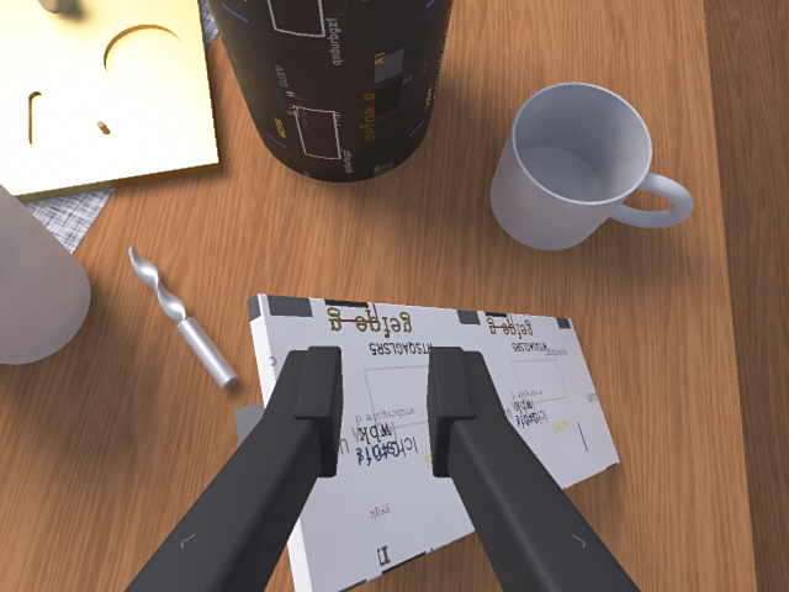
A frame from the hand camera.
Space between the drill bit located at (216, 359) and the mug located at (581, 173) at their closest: 18.6 cm
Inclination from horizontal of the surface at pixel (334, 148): 89 deg
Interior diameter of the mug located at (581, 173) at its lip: 7.3 cm
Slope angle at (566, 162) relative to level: 0 deg
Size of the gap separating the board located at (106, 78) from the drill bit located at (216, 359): 4.7 cm
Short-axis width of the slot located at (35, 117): 0.9 cm
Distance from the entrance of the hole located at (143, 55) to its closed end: 0.4 cm
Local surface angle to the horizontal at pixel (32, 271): 85 deg
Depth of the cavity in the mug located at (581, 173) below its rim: 6.0 cm
